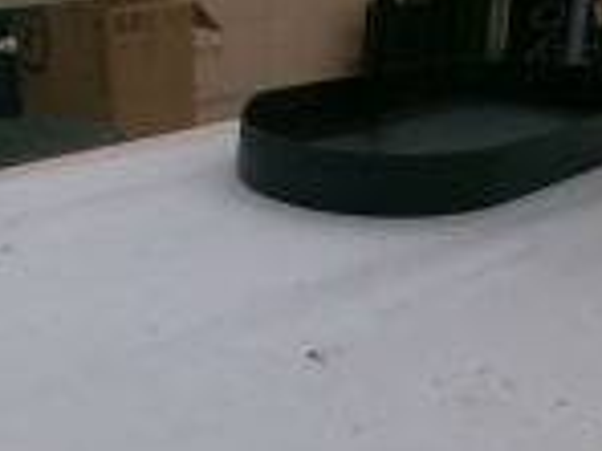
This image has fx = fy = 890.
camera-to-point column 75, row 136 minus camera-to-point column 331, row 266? 97.8 cm
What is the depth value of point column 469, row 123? 58.9 cm
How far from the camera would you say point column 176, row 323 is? 30.5 cm
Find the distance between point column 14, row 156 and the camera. 121.8 cm
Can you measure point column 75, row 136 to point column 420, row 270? 106.7 cm
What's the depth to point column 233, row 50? 318.1 cm
